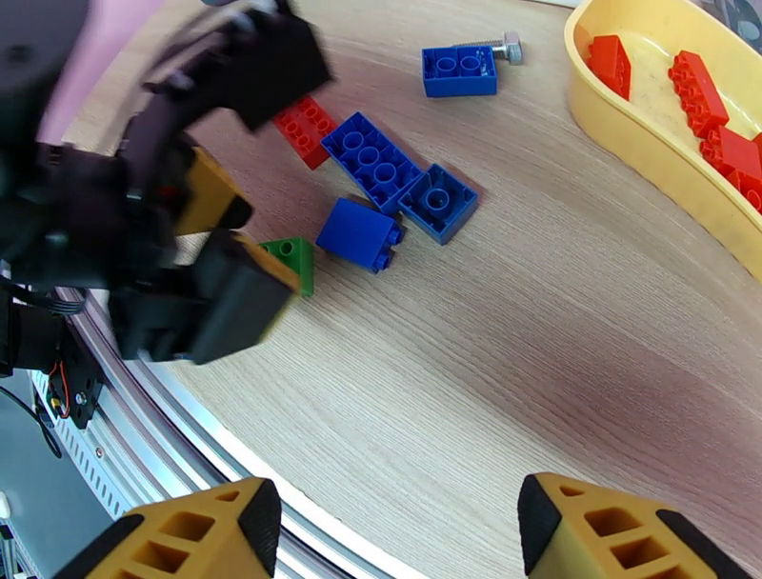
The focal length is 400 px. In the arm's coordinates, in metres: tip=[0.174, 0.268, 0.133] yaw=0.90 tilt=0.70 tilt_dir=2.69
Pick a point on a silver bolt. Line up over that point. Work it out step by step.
Silver bolt: pixel (495, 45)
Going straight down, the gripper lands at: (441, 434)
Offset right in the picture ≈ 0.053 m
Offset up in the picture ≈ 0.248 m
Picture right, in the arm's axes = (cos(yaw), sin(yaw)) = (cos(0.90), sin(0.90)) = (0.622, 0.783)
Picture up, in the arm's axes = (-sin(yaw), cos(yaw)) = (-0.783, 0.622)
Move = offset right × picture right + offset up × picture up = 0.053 × (0.622, 0.783) + 0.248 × (-0.783, 0.622) = (-0.161, 0.196) m
New position = tip + move = (0.174, 0.268) + (-0.161, 0.196) = (0.013, 0.464) m
Length of the move = √((-0.161)² + 0.196²) = 0.254 m
Lined up before the move (within 0.02 m)? 0.254 ≥ 0.02, so no
